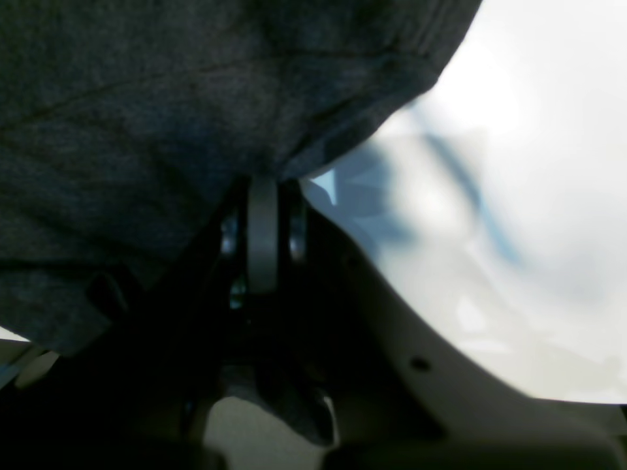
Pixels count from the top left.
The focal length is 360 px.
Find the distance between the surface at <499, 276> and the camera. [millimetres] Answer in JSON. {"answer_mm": 118}
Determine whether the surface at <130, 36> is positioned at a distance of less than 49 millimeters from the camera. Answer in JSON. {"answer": false}
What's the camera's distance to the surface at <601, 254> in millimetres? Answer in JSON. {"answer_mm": 111}
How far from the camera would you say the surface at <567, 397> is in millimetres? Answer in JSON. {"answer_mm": 135}
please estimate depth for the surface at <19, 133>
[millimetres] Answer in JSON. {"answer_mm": 109}
